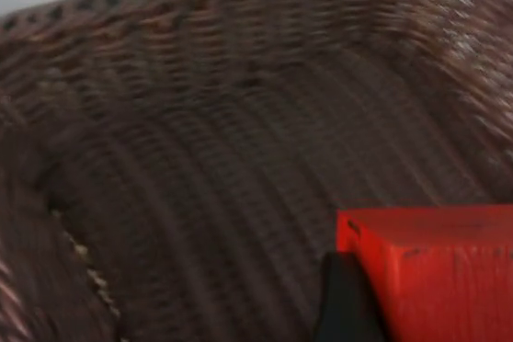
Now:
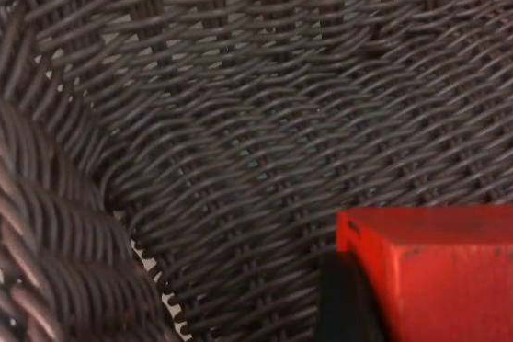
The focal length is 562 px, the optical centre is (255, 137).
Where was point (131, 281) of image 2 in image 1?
[65, 260]
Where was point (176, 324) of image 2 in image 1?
[98, 289]
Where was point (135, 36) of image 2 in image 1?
[64, 82]
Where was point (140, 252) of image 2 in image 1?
[74, 240]
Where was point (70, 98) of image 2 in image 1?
[16, 131]
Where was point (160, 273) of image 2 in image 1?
[86, 253]
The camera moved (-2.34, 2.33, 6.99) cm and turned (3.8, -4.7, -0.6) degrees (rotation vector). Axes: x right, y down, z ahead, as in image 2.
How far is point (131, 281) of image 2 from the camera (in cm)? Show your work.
In image 1: (65, 260)
Lens distortion: small
Corrected for the turn = (65, 260) rotated by (-3.8, 4.7, 0.6) degrees = (111, 294)
Disparity in x = 111 - 131 = -20 px
Pixels from centre = 111 - 255 = -144 px
Depth = (focal length × move right - pixels from centre × move ahead) / disparity = (562 × (-2.34) - (-144) × 6.99) / (-20) = (-1315.08 - (-1006.56)) / (-20) = -308.52 / (-20) = 15.4 cm
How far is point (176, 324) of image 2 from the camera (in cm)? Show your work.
In image 1: (98, 289)
Lens distortion: small
Corrected for the turn = (98, 289) rotated by (-3.8, 4.7, 0.6) degrees = (142, 325)
Disparity in x = 142 - 176 = -34 px
Pixels from centre = 142 - 255 = -113 px
Depth = (focal length × move right - pixels from centre × move ahead) / disparity = (562 × (-2.34) - (-113) × 6.99) / (-34) = (-1315.08 - (-789.87)) / (-34) = -525.21 / (-34) = 15.4 cm
